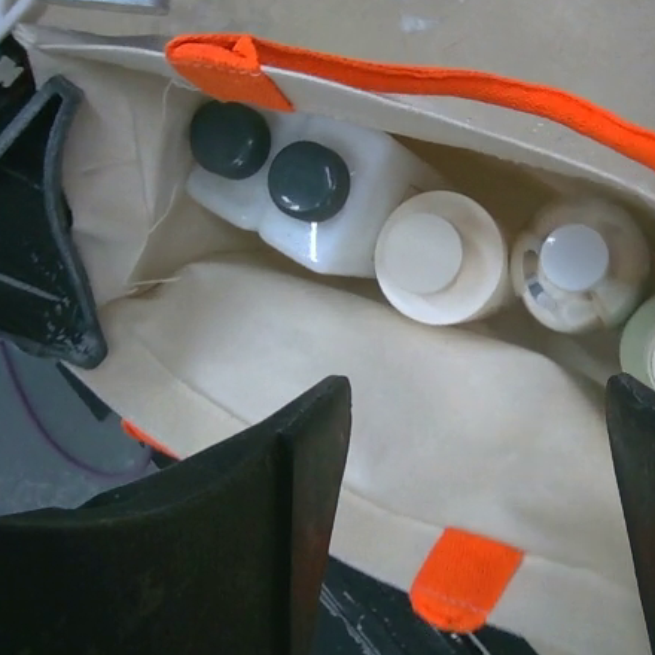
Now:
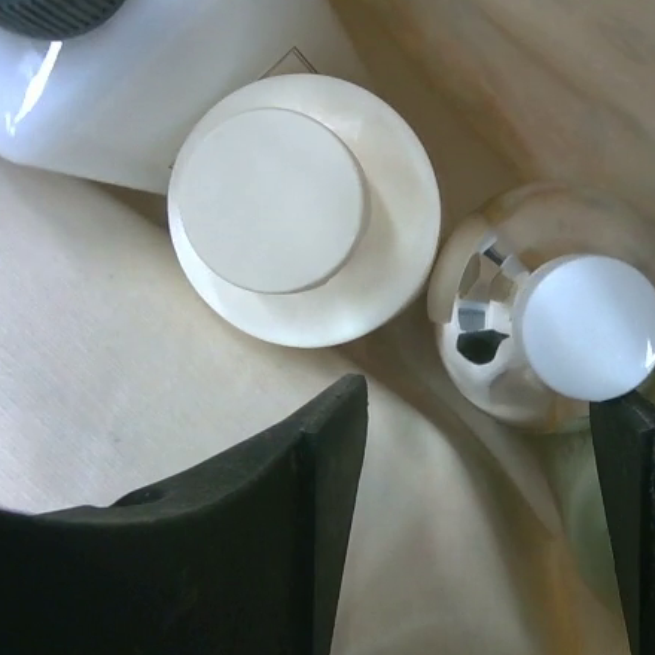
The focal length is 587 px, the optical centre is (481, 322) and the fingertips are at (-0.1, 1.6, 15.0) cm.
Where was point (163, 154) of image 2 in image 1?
[369, 253]
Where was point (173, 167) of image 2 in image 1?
[374, 258]
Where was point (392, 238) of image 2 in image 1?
[480, 254]
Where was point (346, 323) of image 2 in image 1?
[470, 304]
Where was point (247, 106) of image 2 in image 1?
[400, 217]
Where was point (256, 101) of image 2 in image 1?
[403, 214]
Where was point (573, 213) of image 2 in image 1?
[568, 212]
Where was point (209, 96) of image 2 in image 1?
[381, 221]
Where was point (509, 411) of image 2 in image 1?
[575, 324]
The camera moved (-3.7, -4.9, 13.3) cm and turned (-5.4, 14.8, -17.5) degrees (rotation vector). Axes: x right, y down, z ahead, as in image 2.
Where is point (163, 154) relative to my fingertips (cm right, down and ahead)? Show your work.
Same point in image 1: (369, 253)
Lens distortion: small
With the camera's turn undone = (369, 253) rotated by (5.4, -14.8, 17.5) degrees = (237, 130)
Shift in x = 237 - 163 = 74 px
Pixels from centre = 237 - 481 = -244 px
Depth = (focal length * move right - pixels from centre * move ahead) / shift = (587 * (-3.7) - (-244) * 13.3) / 74 = (-2171.9 - (-3245.2)) / 74 = 1073.3 / 74 = 14.5 cm
Right of the camera = (x - centre x) * depth / focal length = (163 - 481) * 14.5 / 587 = -7.9 cm
Down from the camera = (y - centre y) * depth / focal length = (154 - 322) * 14.5 / 587 = -4.1 cm
From the fingertips = (right, down, depth) - fingertips = (-7.9, -4.1, 14.5) - (-0.1, 1.6, 15.0) = (-7.8, -5.7, -0.5) cm
Would the fingertips close on that exact spot? no
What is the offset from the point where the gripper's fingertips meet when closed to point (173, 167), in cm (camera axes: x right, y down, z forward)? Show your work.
Same point in image 1: (374, 258)
Lens distortion: small
With the camera's turn undone = (374, 258) rotated by (5.4, -14.8, 17.5) degrees = (241, 137)
Shift in x = 241 - 173 = 68 px
Pixels from centre = 241 - 481 = -240 px
Depth = (focal length * move right - pixels from centre * move ahead) / shift = (587 * (-3.7) - (-240) * 13.3) / 68 = (-2171.9 - (-3192)) / 68 = 1020.1 / 68 = 15.0 cm
Right of the camera = (x - centre x) * depth / focal length = (173 - 481) * 15.0 / 587 = -7.9 cm
Down from the camera = (y - centre y) * depth / focal length = (167 - 322) * 15.0 / 587 = -4.0 cm
From the fingertips = (right, down, depth) - fingertips = (-7.9, -4.0, 15.0) - (-0.1, 1.6, 15.0) = (-7.8, -5.6, 0.0) cm
Would the fingertips close on that exact spot? no
